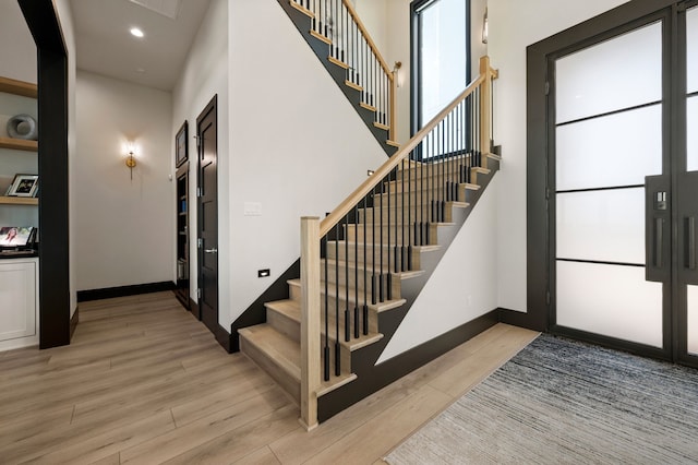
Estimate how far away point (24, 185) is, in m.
3.213
